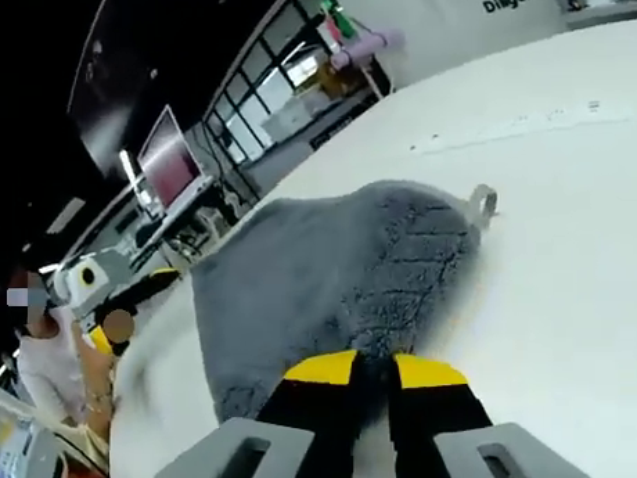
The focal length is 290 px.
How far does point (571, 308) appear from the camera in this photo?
0.295 feet

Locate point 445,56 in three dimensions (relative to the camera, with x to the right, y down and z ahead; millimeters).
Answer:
(994, -1516, 1906)

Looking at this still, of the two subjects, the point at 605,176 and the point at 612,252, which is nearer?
the point at 612,252

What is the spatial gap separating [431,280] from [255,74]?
516.6 centimetres

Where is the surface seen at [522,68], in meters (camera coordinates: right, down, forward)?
(0.357, -0.309, 0.365)

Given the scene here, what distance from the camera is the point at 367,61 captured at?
2.05 m

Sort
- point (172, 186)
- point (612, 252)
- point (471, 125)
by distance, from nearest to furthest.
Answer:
point (612, 252)
point (471, 125)
point (172, 186)

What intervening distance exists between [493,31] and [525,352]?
2.53m

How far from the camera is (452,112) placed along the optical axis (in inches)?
15.26

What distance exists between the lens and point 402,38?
6.500 ft

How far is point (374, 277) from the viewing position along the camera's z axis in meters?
0.14

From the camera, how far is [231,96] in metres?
5.12

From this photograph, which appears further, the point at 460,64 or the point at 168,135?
the point at 460,64

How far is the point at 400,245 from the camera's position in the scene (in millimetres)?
147

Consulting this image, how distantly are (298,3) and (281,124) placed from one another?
87.33 inches

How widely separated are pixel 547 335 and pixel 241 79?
5591mm

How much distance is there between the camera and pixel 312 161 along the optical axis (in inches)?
28.87

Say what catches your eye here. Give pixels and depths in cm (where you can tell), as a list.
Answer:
- towel [338,269]
- small loop tag [479,201]: 16.2 cm
- person [47,352]
